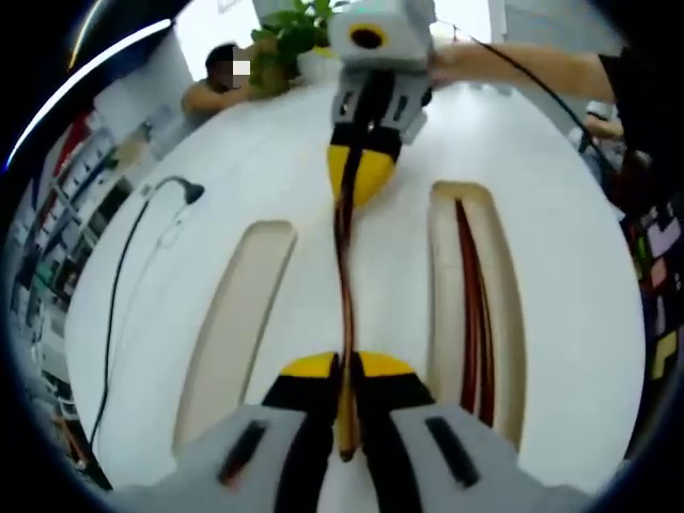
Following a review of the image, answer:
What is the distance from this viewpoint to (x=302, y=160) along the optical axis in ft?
0.853

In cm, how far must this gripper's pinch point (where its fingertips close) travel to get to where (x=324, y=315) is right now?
2.4

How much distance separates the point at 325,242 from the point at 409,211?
7.4cm

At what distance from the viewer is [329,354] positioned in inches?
4.17

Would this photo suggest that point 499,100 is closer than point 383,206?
No

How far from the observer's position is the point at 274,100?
1.827ft

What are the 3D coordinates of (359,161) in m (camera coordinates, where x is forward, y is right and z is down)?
(0.171, 0.009, -0.075)

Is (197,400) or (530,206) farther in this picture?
(530,206)

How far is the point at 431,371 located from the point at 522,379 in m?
0.055

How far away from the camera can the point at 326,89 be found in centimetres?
51.4

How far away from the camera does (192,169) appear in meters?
0.360

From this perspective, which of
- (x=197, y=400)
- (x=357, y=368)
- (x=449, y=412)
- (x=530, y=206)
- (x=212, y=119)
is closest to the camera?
(x=449, y=412)

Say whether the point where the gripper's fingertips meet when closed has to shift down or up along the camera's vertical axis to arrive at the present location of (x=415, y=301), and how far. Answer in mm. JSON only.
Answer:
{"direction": "up", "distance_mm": 21}

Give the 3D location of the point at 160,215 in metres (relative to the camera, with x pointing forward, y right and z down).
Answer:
(0.284, -0.327, -0.068)

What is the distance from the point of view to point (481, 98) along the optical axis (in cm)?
35.1

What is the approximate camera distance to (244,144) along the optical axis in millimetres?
354

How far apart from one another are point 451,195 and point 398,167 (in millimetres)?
74

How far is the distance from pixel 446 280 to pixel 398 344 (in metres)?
0.053

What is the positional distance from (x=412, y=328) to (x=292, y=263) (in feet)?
0.328

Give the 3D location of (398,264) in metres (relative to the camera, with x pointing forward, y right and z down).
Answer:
(0.153, 0.034, 0.007)

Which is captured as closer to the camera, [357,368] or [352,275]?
[357,368]

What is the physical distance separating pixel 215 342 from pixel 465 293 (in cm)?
18.1

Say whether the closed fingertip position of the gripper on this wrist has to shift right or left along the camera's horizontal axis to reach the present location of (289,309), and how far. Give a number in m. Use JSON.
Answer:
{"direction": "left", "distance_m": 0.039}

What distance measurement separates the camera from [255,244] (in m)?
0.189

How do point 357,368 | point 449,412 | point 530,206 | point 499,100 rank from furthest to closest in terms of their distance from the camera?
1. point 499,100
2. point 530,206
3. point 357,368
4. point 449,412

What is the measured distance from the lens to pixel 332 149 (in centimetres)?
16.7

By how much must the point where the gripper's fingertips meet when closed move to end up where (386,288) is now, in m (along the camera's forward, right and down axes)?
(0.020, 0.027, -0.029)
